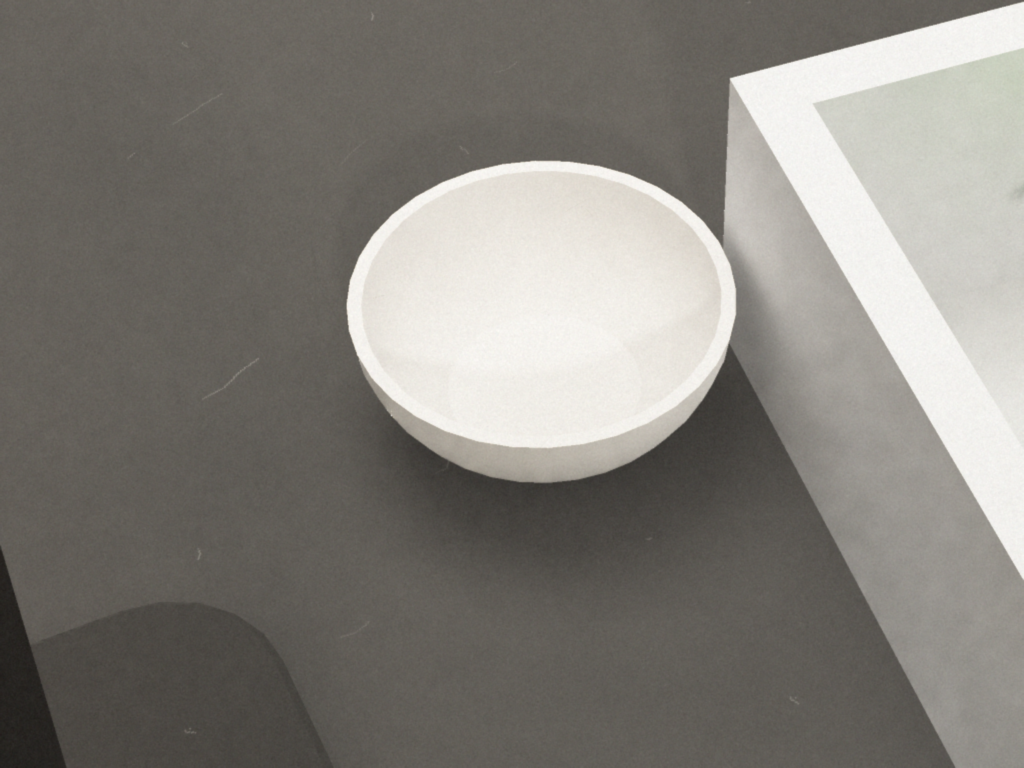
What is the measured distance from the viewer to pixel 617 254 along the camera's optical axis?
585 millimetres

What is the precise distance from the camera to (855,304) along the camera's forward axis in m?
0.497

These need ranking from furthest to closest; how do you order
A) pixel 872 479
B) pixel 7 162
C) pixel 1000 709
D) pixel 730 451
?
1. pixel 7 162
2. pixel 730 451
3. pixel 872 479
4. pixel 1000 709

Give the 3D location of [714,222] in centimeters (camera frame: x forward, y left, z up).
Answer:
(61.3, -4.7, 3.8)

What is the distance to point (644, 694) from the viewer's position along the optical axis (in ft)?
1.730

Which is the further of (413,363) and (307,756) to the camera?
(413,363)

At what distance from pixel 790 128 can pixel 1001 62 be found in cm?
4.9

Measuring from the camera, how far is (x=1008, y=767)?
19.05 inches

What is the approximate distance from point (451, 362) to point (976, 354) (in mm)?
116

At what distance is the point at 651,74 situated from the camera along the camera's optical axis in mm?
646

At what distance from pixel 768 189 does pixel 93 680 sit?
16.7 cm

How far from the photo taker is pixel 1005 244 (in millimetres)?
583

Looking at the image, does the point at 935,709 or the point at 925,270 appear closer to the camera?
the point at 935,709

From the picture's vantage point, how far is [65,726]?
1.690 ft

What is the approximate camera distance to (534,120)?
0.637 meters

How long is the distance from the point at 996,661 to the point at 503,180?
0.167m

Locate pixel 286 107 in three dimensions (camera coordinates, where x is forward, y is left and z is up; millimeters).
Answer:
(643, 55, 68)
